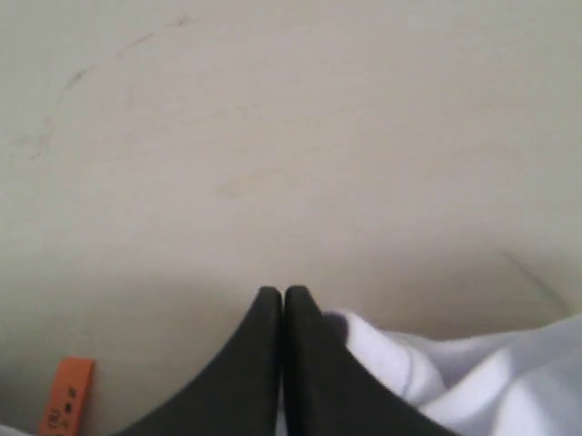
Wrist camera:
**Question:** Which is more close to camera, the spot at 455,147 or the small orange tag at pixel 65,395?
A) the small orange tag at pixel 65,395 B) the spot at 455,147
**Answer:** B) the spot at 455,147

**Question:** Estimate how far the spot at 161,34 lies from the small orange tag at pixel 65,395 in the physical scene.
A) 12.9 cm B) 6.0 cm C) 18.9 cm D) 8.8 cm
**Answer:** A) 12.9 cm

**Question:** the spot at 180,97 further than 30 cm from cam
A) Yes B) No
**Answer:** B) No

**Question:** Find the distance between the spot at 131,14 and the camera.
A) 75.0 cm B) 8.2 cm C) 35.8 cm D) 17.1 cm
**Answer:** D) 17.1 cm

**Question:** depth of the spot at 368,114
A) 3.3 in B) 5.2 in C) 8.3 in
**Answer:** B) 5.2 in

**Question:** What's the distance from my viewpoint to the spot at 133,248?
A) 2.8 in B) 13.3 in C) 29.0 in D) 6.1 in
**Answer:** D) 6.1 in

